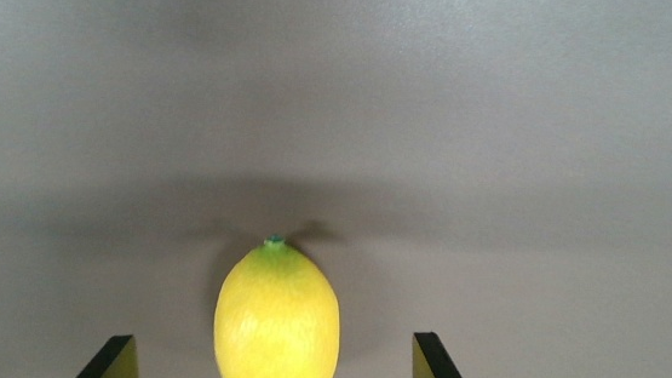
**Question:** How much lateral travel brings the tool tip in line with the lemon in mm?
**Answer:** 3 mm to the left

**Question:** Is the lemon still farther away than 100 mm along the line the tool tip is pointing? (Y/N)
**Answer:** N

